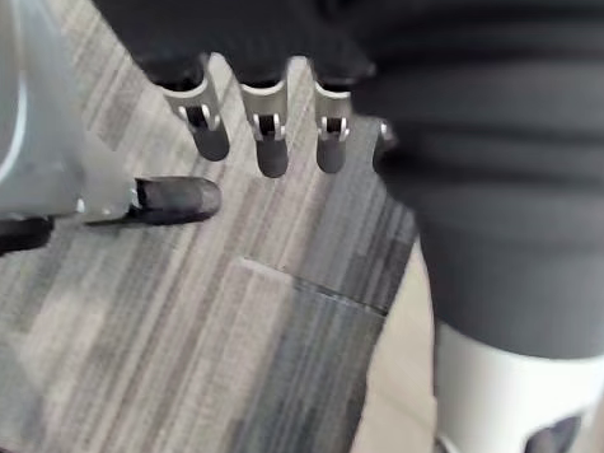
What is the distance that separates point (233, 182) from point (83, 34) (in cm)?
26.8

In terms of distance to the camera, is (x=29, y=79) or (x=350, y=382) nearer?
(x=29, y=79)

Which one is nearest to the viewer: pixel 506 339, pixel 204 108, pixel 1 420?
pixel 506 339

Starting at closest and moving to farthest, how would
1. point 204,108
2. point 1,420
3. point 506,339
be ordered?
point 506,339
point 204,108
point 1,420

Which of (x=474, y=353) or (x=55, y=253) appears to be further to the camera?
(x=55, y=253)

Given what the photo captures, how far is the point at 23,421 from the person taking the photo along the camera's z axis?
1.625 ft

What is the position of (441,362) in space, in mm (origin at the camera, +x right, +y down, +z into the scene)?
(26, 26, 72)

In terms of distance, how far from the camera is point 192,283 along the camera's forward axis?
1.774 feet

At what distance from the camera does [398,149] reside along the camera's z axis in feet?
0.200

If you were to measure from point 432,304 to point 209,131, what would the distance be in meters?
0.118

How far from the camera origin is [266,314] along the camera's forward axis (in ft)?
1.822

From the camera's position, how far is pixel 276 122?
157mm

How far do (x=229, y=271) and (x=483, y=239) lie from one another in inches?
20.30

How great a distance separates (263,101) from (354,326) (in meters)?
0.500

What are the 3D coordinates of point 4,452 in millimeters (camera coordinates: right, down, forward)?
(-368, 280, 488)

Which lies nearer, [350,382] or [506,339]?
[506,339]

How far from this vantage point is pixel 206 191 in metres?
0.539

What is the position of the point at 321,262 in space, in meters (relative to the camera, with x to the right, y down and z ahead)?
(0.029, 0.055, 0.578)

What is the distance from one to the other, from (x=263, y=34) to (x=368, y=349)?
58.0 cm

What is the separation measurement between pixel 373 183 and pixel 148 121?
0.341m

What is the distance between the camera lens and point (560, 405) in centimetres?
6.0

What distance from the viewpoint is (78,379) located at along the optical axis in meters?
0.509

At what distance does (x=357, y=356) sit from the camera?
59.0cm
